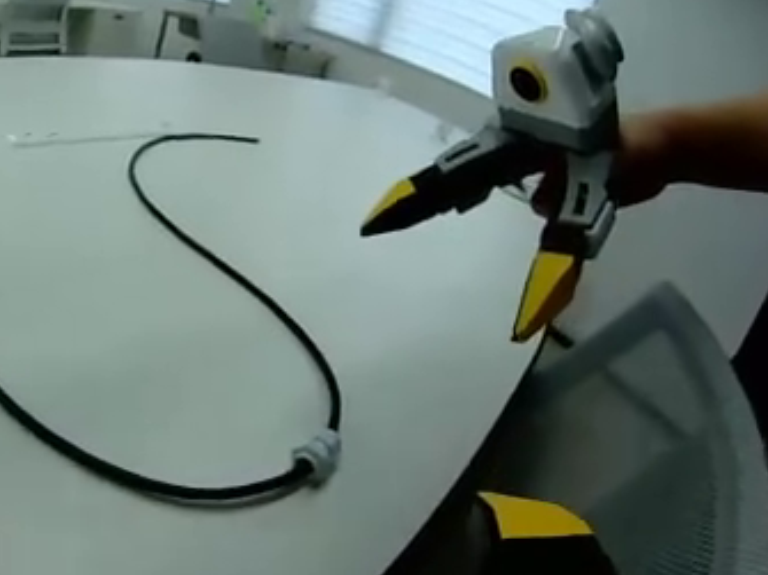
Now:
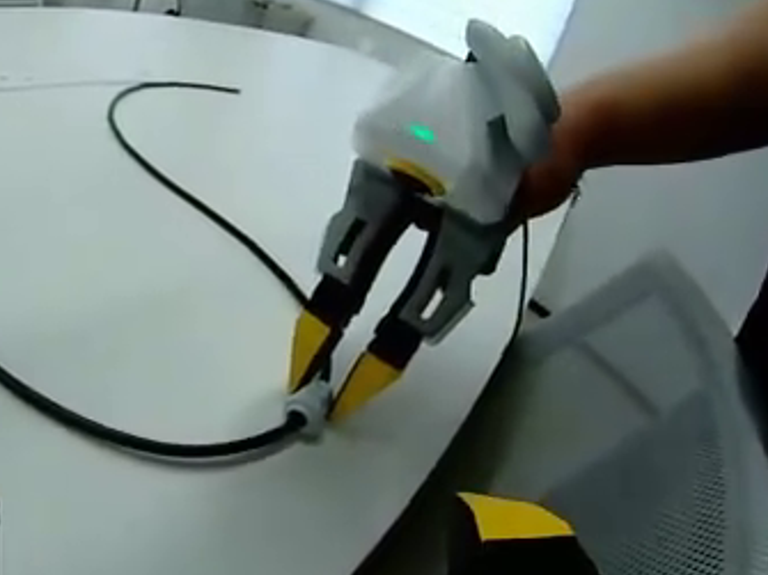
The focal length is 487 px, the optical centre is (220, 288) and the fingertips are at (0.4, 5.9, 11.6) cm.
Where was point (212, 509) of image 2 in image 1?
[222, 548]
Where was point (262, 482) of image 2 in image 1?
[270, 523]
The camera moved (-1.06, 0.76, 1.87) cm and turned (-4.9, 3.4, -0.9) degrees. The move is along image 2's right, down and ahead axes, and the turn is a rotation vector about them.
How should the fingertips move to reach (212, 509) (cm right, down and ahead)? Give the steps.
Match in image 1: (222, 548)
Lens distortion: large, but it has little effect on this depth
Corrected for the turn = (222, 548) rotated by (4.9, -3.4, 0.9) degrees = (190, 497)
Shift in x = 190 - 212 = -22 px
Pixels from centre = 190 - 220 = -30 px
Depth = (focal length * move right - pixels from centre * move ahead) / shift = (487 * (-1.06) - (-30) * 1.87) / (-22) = (-516.22 - (-56.1)) / (-22) = -460.12 / (-22) = 20.9 cm
Right of the camera: about -0.4 cm
Down from the camera: about 10.3 cm
Offset = (right, down, depth) - fingertips = (-0.4, 10.3, 20.9) - (0.4, 5.9, 11.6) = (-0.8, 4.4, 9.3) cm
Between the fingers? no
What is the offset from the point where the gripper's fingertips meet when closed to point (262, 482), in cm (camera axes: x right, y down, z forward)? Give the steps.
Match in image 1: (270, 523)
Lens distortion: too large to triangulate
Estimated depth: about 22.0 cm
Right of the camera: about 2.0 cm
Down from the camera: about 9.3 cm
Offset = (right, down, depth) - fingertips = (2.0, 9.3, 22.0) - (0.4, 5.9, 11.6) = (1.6, 3.4, 10.4) cm
Between the fingers? no
